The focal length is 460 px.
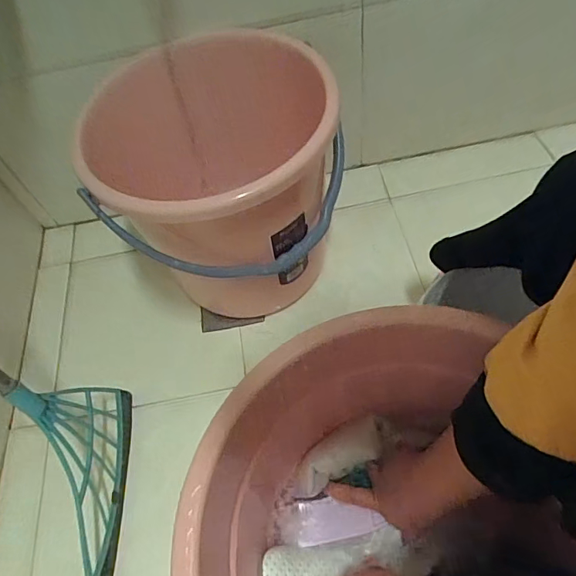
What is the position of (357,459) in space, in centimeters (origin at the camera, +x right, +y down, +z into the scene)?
(7.1, 17.4, 46.7)

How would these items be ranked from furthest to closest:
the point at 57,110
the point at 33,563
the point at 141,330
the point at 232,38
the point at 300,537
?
the point at 141,330 → the point at 57,110 → the point at 33,563 → the point at 232,38 → the point at 300,537

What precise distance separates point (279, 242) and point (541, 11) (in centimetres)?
49.1

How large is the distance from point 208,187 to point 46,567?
55.5 cm

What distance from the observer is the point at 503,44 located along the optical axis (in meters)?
0.663

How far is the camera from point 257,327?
71.3 centimetres

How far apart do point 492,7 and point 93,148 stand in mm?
591

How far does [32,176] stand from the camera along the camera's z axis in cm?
73.5

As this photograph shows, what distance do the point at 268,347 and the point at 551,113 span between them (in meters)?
0.614

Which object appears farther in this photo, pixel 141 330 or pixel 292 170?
pixel 141 330

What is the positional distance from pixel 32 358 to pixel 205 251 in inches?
15.50

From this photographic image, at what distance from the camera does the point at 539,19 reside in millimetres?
640

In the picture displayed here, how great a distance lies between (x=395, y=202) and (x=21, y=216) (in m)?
0.640

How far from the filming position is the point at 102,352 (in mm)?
737

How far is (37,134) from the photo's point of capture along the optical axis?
0.679m

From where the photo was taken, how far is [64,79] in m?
0.605

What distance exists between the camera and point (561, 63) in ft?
2.315

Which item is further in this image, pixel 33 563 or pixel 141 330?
pixel 141 330

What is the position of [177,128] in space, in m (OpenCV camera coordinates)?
(-0.154, -0.223, 0.641)

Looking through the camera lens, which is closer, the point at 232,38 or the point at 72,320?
the point at 232,38

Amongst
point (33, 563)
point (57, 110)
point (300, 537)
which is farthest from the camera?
point (57, 110)

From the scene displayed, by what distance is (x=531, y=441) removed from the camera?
0.894 feet

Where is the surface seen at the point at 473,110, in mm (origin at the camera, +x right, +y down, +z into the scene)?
(306, -292, 757)
